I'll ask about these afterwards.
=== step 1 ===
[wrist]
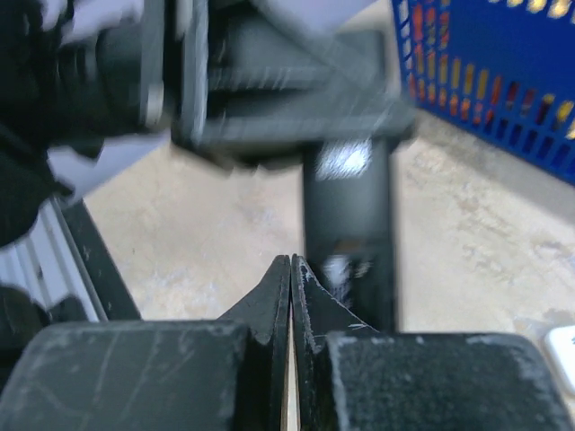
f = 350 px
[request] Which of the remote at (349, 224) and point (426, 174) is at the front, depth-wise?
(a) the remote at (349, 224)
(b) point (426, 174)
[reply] (a) the remote at (349, 224)
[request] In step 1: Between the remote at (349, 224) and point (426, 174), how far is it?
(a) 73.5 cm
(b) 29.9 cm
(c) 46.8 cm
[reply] (b) 29.9 cm
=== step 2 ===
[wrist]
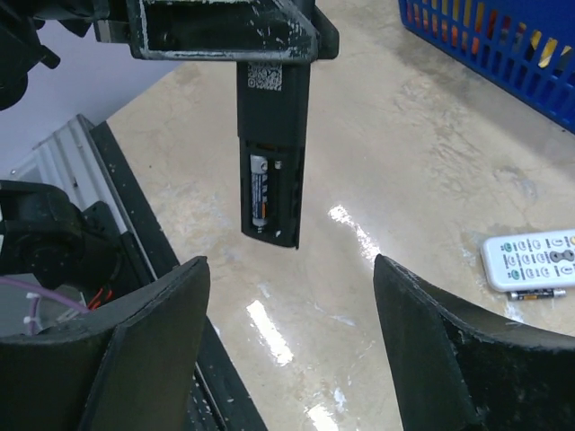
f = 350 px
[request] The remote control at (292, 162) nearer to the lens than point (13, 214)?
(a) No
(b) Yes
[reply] (b) Yes
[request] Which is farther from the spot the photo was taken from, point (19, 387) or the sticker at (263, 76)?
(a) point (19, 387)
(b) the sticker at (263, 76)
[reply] (b) the sticker at (263, 76)
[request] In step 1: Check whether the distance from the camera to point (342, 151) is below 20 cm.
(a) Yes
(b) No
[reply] (a) Yes
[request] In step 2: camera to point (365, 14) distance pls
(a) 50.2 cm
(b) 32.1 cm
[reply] (a) 50.2 cm
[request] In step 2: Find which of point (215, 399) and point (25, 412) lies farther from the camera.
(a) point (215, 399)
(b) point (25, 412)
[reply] (a) point (215, 399)
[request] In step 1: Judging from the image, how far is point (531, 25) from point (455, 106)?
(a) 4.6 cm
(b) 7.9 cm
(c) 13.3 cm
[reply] (c) 13.3 cm
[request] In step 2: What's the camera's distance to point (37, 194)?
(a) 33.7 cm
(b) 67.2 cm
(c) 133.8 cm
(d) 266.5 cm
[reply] (a) 33.7 cm
